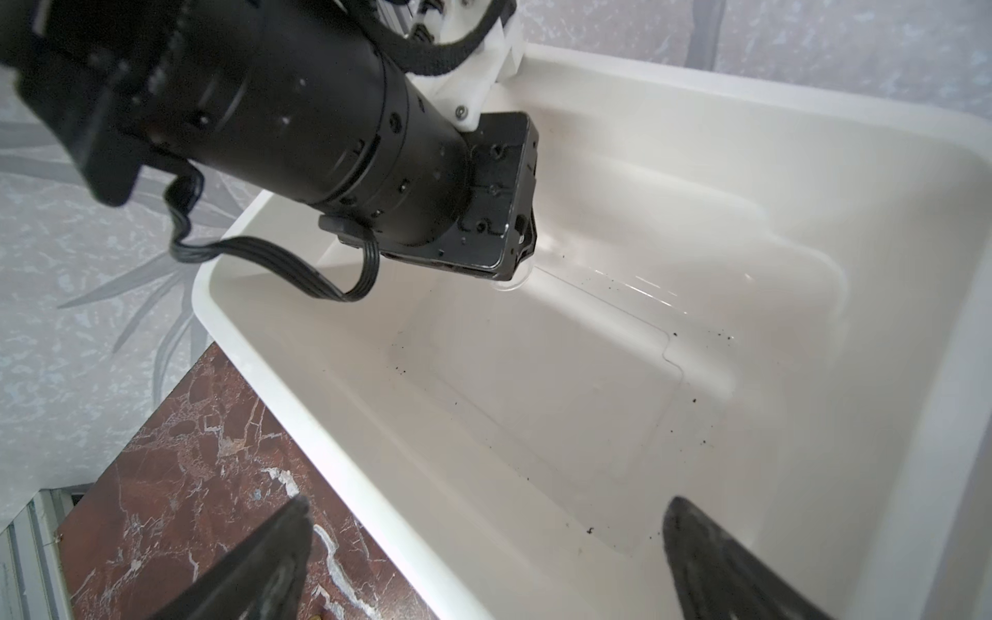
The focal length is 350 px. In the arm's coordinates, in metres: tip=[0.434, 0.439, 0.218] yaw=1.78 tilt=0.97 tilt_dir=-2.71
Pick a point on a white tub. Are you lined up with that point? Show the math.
White tub: at (766, 220)
Going straight down, the gripper lands at: (560, 502)
Offset right in the picture ≈ 0.134 m
Offset up in the picture ≈ 0.126 m
Picture right, in the arm's axes = (cos(yaw), sin(yaw)) = (cos(1.78), sin(1.78)) = (-0.208, 0.978)
Picture up, in the arm's axes = (-sin(yaw), cos(yaw)) = (-0.978, -0.208)
Move = offset right * picture right + offset up * picture up = 0.134 * (-0.208, 0.978) + 0.126 * (-0.978, -0.208) = (-0.151, 0.105) m
Target = tip + move = (0.434, 0.439) + (-0.151, 0.105) = (0.283, 0.544) m
Length of the move = sqrt((-0.151)^2 + 0.105^2) = 0.184 m
Lined up (within 0.02 m)? 0.184 >= 0.02, so no
